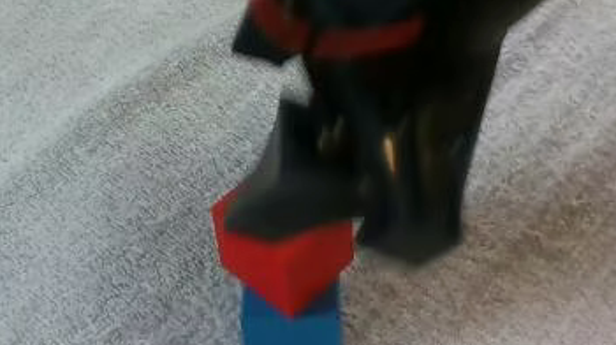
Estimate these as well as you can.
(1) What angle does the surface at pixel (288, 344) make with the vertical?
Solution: 2 degrees
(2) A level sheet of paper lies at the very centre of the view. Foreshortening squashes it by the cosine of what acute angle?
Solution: 37 degrees
